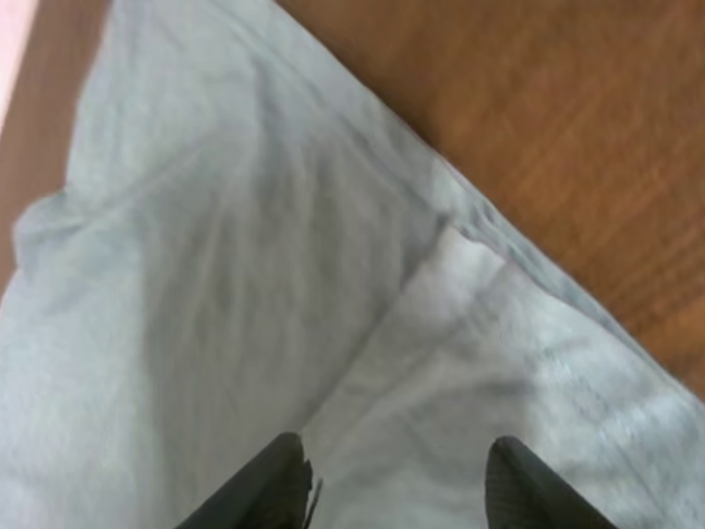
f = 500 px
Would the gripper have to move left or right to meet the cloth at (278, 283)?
Relative to the end effector, the cloth at (278, 283) falls on the left.

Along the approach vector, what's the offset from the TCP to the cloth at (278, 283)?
For the fingertips to be even with the cloth at (278, 283), the arm must advance 4.6 inches.

